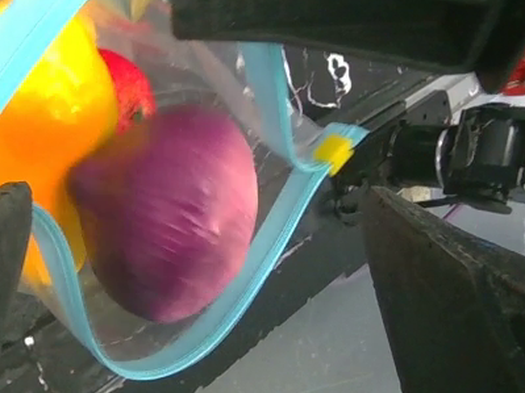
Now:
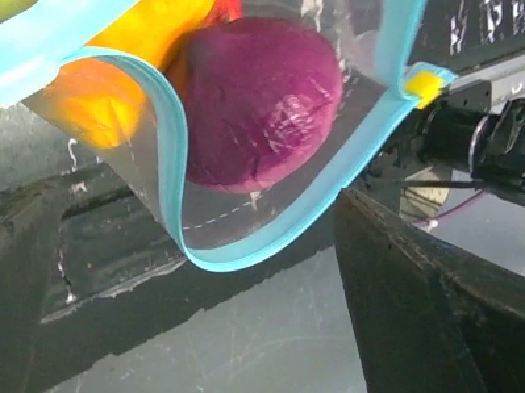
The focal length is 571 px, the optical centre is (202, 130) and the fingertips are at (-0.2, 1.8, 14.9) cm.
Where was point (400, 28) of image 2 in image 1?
[274, 110]
